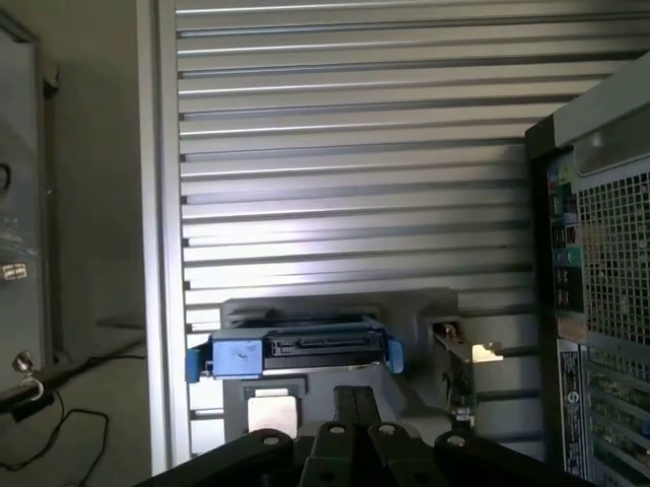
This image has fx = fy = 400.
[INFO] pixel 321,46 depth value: 38.0 cm
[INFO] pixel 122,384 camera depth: 117.1 cm
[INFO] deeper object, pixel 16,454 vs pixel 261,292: pixel 16,454
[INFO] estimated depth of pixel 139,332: 116.4 cm
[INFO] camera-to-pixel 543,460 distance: 36.2 cm
